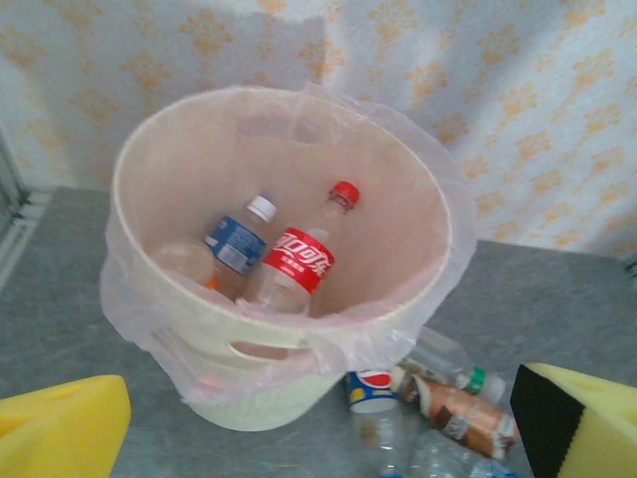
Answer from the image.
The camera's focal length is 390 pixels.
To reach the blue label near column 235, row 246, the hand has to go left.
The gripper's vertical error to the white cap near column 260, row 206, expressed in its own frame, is 9.2 centimeters down.
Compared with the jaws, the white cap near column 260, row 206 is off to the left.
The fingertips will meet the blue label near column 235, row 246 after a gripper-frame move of 9.3 centimeters left, 12.3 centimeters down and 31.6 centimeters forward.
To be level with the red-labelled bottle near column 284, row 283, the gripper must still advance 24.6 centimeters.
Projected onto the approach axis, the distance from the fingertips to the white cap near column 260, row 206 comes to 35.7 centimeters.
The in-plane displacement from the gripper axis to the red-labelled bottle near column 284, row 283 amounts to 3.3 centimeters left and 12.7 centimeters down.
